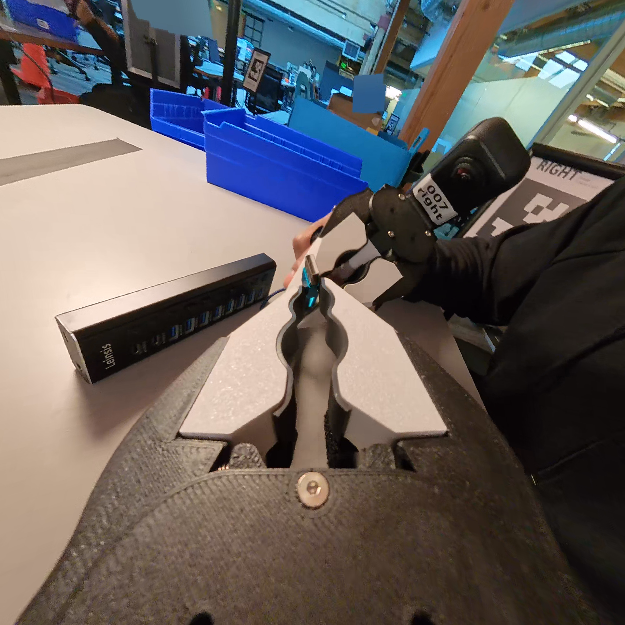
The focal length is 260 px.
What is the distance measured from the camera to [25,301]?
0.199 meters

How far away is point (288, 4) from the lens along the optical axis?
15.949 ft

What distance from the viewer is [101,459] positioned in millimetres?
147

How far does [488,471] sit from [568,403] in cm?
26.2

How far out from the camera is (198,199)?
41.4cm

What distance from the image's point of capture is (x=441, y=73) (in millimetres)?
1276

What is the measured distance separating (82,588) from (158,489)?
0.016 m

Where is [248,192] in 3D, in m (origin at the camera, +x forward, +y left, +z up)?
(0.473, 0.115, 0.216)

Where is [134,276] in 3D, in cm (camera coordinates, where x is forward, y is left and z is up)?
(25.4, 17.2, 3.5)

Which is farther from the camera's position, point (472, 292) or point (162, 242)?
point (472, 292)

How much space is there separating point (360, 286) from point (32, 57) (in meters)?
4.786

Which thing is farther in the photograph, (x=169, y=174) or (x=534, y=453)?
(x=169, y=174)

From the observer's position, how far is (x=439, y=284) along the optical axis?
14.87 inches

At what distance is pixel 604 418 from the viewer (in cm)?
20.6

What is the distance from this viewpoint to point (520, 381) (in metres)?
0.283

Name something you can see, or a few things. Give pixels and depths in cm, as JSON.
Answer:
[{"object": "grey strip", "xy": [67, 159], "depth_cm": 36.7}, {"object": "teal-collared USB plug", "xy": [311, 274], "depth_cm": 15.0}, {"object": "white table", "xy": [101, 219], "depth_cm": 29.7}, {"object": "black USB hub", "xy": [169, 314], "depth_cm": 18.7}]

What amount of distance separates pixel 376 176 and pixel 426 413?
0.877 metres

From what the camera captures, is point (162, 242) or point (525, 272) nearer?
point (162, 242)
